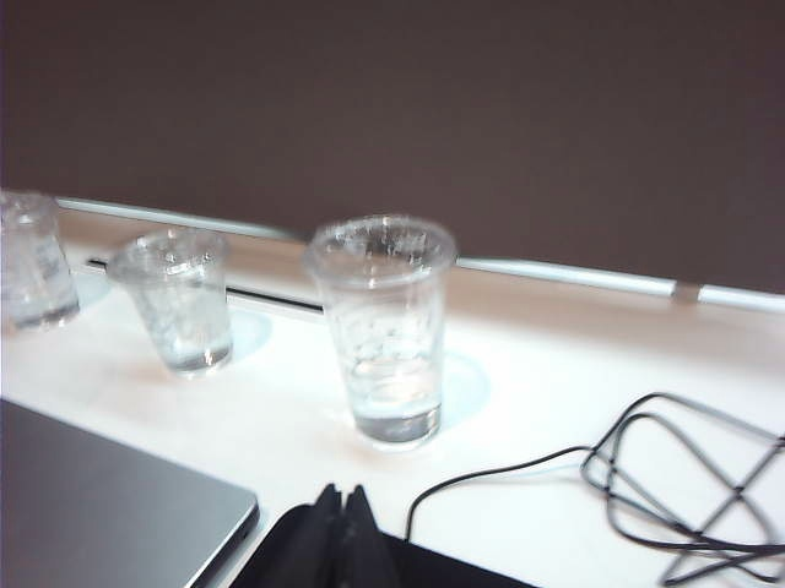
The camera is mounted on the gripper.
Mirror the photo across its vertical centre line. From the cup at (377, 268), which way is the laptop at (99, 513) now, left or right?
right
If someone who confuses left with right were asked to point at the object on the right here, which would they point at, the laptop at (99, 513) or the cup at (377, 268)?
the laptop
